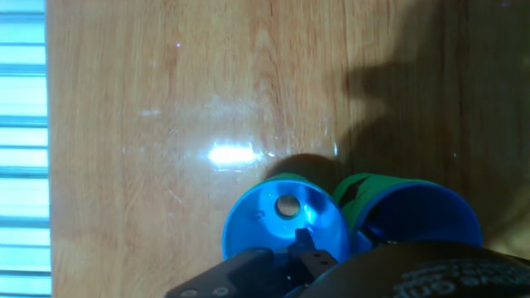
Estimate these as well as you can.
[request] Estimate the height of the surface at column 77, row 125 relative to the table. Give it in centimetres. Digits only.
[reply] 0.0
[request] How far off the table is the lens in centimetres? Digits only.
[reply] 32.5
